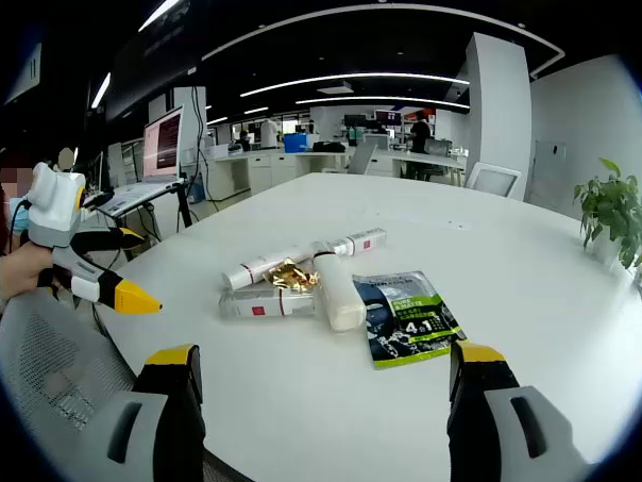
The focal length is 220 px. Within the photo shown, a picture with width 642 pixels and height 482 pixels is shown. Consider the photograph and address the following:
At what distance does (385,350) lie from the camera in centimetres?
21.3

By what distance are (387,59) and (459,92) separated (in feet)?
8.467

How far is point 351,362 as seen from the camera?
0.207 m

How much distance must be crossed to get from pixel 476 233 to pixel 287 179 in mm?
2521

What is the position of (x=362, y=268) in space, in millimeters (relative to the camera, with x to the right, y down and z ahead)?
(69, 45, 363)

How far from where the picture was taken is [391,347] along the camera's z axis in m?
0.215

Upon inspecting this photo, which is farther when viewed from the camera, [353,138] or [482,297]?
[353,138]

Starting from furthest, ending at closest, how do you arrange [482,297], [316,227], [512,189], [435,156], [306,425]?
[435,156], [512,189], [316,227], [482,297], [306,425]

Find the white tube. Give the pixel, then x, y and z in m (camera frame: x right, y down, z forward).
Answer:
[339, 292], at (0.021, 0.059, 0.254)

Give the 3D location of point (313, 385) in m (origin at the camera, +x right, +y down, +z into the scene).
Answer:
(-0.008, 0.138, 0.184)

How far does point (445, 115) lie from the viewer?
472.5 centimetres

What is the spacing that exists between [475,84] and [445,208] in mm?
2651

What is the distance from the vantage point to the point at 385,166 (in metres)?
2.223

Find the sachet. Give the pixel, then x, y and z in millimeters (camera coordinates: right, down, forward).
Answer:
(406, 316), at (105, 92, 252)

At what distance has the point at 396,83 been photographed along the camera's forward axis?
452.1 centimetres

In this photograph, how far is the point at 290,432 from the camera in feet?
0.453

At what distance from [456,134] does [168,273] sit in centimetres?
661.7

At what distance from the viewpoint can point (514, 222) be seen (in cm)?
53.2

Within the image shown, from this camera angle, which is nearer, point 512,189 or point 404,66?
point 512,189

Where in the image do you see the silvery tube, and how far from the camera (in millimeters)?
[267,302], 260 millimeters

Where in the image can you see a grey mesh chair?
[52, 364]
